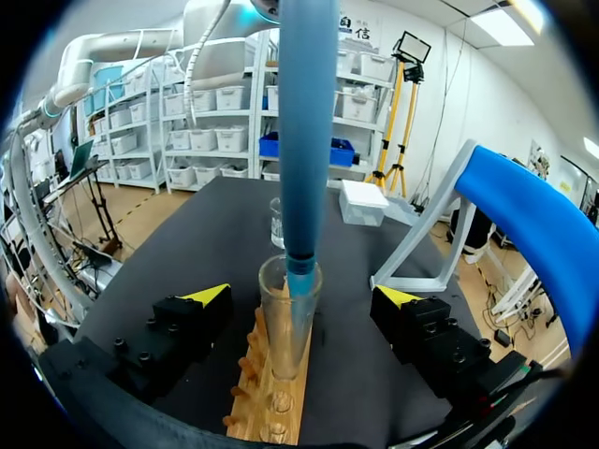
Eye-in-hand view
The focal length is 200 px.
Operator: Give the depth of point (454,204) relative to the camera.
Robot: 217 centimeters
Operator: What's the range from the camera to point (179,202)?
Robot: 193 centimeters
Operator: camera to point (178,105) distance pls
Robot: 151 centimeters
